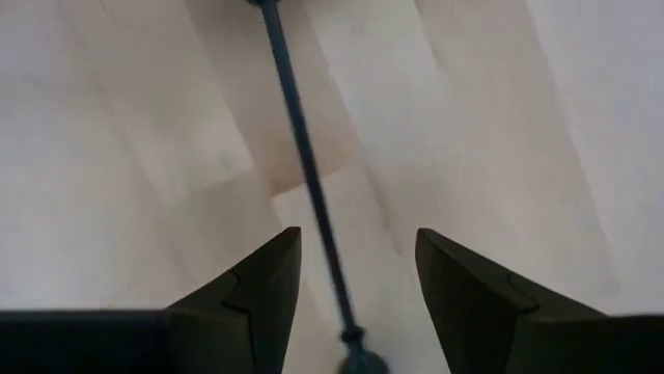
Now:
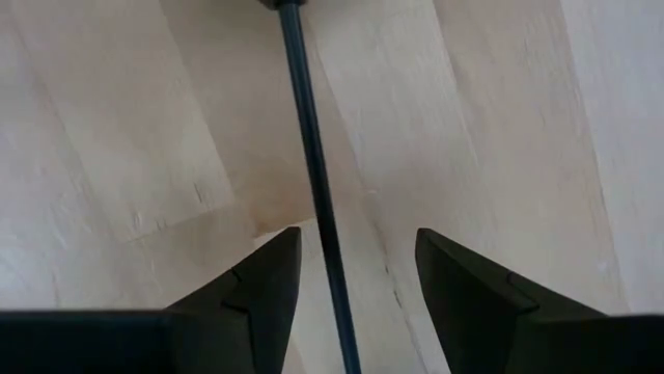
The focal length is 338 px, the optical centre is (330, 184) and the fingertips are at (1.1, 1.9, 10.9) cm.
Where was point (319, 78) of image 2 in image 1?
[317, 63]
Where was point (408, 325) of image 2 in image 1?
[407, 272]
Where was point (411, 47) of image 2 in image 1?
[396, 35]
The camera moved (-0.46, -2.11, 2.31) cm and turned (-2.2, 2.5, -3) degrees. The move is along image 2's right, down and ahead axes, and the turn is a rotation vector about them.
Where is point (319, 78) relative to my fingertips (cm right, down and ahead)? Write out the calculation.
Same point in image 1: (317, 63)
Lens distortion: small
With the camera's turn undone = (317, 63) rotated by (2.2, -2.5, 3) degrees = (309, 47)
Disparity in y = 47 − 78 = -31 px
Pixels from centre = 47 − 184 = -137 px
Depth = (focal length × move down − pixels from centre × move ahead) / disparity = (338 × (-2.11) − (-137) × 2.31) / (-31) = (-713.18 − (-316.47)) / (-31) = -396.71 / (-31) = 12.8 cm
Right of the camera = (x − centre x) × depth / focal length = (319 − 330) × 12.8 / 338 = -0.4 cm
Down from the camera = (y − centre y) × depth / focal length = (78 − 184) × 12.8 / 338 = -4.0 cm
From the fingertips = (right, down, depth) − fingertips = (-0.4, -4.0, 12.8) − (1.1, 1.9, 10.9) = (-1.5, -5.9, 1.9) cm
Between the fingers? no
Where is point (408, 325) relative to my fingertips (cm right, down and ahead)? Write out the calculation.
Same point in image 1: (407, 272)
Lens distortion: small
With the camera's turn undone = (407, 272) rotated by (2.2, -2.5, 3) degrees = (387, 261)
Disparity in y = 261 − 325 = -64 px
Pixels from centre = 261 − 184 = 77 px
Depth = (focal length × move down − pixels from centre × move ahead) / disparity = (338 × (-2.11) − 77 × 2.31) / (-64) = (-713.18 − 177.87) / (-64) = -891.05 / (-64) = 13.9 cm
Right of the camera = (x − centre x) × depth / focal length = (408 − 330) × 13.9 / 338 = 3.2 cm
Down from the camera = (y − centre y) × depth / focal length = (325 − 184) × 13.9 / 338 = 5.8 cm
From the fingertips = (right, down, depth) − fingertips = (3.2, 5.8, 13.9) − (1.1, 1.9, 10.9) = (2.1, 3.9, 3.0) cm
Between the fingers? no
